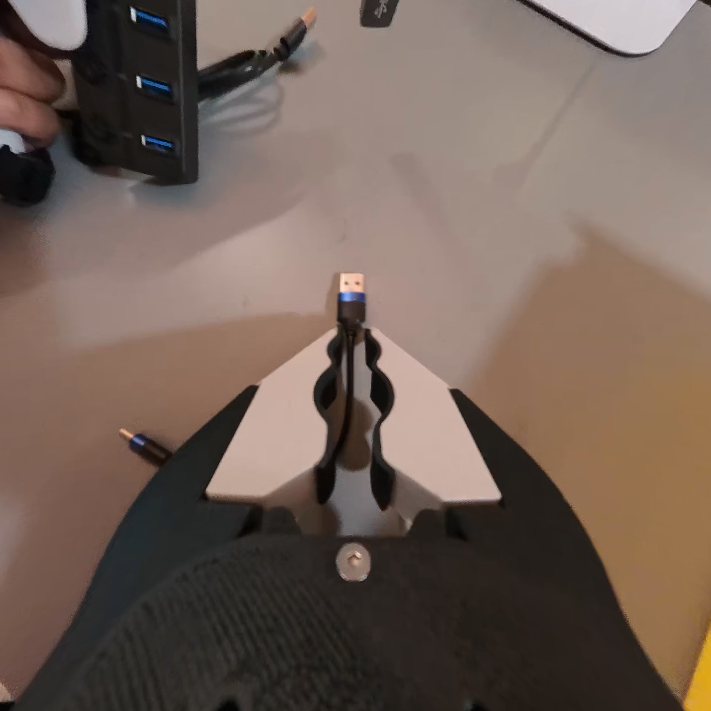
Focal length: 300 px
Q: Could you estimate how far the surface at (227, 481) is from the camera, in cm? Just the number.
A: 6.6
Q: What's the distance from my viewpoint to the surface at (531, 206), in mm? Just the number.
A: 181
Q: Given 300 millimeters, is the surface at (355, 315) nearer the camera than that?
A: Yes
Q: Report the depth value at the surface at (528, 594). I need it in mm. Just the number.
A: 46
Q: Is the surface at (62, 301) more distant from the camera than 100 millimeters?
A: Yes
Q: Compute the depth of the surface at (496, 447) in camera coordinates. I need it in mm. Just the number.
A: 75
